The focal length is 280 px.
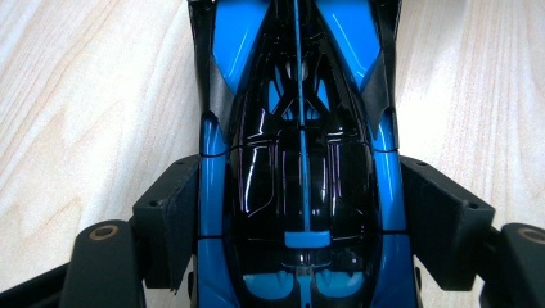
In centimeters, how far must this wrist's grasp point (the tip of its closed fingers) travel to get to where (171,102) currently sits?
5.9

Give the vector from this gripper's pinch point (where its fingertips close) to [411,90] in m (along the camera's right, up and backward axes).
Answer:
(0.048, 0.034, -0.002)

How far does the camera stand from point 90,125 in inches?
4.45

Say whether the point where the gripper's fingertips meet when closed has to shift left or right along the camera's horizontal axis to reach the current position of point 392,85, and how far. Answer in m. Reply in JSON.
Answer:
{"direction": "right", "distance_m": 0.024}

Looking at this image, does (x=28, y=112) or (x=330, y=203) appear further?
(x=28, y=112)

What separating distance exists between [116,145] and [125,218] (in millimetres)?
29

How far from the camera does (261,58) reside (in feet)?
0.256

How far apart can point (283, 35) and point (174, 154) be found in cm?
6.3

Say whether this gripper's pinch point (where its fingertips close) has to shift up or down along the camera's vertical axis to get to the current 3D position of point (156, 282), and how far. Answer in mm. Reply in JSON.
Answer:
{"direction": "down", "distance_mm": 22}

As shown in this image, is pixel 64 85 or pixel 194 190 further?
pixel 64 85

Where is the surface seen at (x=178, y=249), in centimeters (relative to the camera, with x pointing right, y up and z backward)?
(-2.2, -2.3, -6.6)

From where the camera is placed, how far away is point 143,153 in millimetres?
111

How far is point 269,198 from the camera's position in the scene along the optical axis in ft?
0.233

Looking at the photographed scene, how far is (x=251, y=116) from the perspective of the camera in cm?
7.6

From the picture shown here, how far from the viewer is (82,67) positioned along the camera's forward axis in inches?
4.65

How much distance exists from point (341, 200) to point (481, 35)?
0.108 meters

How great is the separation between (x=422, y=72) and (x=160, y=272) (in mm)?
120

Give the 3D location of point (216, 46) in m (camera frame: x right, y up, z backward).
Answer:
(-0.016, 0.031, -0.079)

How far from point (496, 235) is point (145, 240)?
0.251 feet

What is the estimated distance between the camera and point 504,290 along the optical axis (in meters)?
0.052

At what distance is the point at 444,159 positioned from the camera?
0.359 ft

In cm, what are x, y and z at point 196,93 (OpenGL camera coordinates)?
(-3.2, 2.5, -11.6)

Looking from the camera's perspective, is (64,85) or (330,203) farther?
(64,85)

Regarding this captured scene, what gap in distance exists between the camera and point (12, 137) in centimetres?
11.2

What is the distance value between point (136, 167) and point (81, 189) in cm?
2.3
